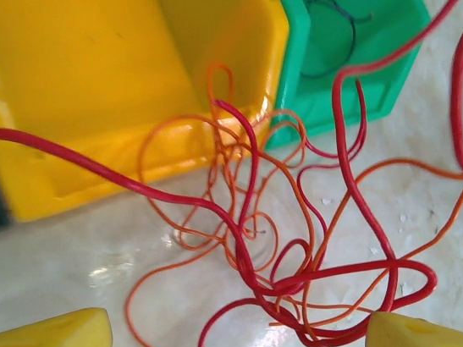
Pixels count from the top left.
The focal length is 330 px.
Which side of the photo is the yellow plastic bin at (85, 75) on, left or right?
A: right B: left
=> B
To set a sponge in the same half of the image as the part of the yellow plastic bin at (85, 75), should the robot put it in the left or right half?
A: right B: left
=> B
